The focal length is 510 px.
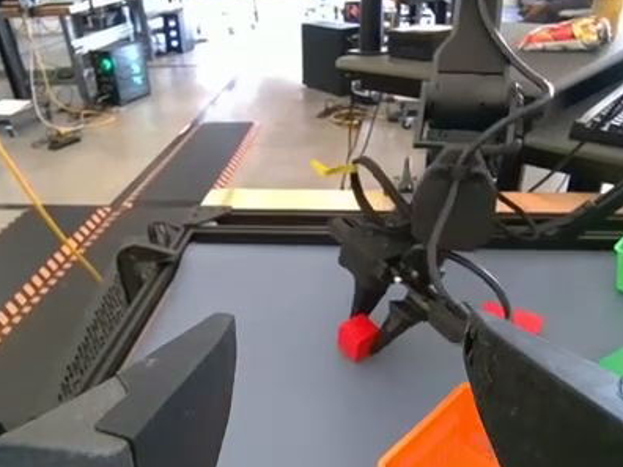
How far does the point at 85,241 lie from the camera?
2402mm

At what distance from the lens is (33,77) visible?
408.8cm

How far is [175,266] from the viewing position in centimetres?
65.3

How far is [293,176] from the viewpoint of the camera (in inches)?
115.38

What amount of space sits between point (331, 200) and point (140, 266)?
1.004 feet

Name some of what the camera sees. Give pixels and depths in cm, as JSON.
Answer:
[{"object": "cube", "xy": [356, 337], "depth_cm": 49.6}]

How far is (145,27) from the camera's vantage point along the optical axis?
5.025 meters

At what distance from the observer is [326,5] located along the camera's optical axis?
502.2 cm

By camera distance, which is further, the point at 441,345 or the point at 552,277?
the point at 552,277

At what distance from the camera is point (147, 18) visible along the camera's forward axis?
5.096 m

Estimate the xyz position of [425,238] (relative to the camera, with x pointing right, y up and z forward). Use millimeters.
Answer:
(83, -4, 374)

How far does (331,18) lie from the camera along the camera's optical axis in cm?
455.2

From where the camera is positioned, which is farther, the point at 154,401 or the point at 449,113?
the point at 449,113

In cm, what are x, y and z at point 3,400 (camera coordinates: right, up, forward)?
(-96.2, -52.2, 154.1)

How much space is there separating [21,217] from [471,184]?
110.95 inches

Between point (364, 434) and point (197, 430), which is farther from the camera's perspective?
point (364, 434)

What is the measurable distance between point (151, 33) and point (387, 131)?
319.5 cm

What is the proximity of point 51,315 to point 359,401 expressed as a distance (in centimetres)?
179.1
